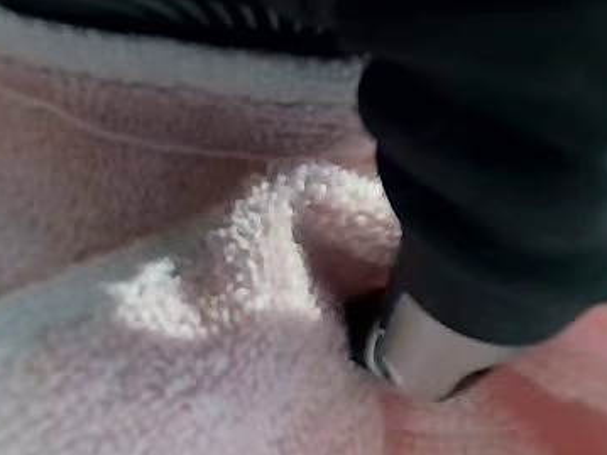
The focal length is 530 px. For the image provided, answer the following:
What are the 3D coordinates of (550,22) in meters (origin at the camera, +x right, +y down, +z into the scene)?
(0.021, -0.017, 0.049)

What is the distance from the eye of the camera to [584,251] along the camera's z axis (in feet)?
0.222

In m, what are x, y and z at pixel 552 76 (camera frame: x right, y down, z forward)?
(0.023, -0.014, 0.052)

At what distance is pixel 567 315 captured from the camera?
7.9cm

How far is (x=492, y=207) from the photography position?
6.8 cm

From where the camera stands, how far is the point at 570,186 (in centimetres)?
6.0

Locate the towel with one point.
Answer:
(132, 427)

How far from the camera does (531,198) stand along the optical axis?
0.063m

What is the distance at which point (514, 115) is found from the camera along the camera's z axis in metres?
0.059

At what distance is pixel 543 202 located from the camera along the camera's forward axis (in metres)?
0.063

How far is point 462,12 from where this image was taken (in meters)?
0.055
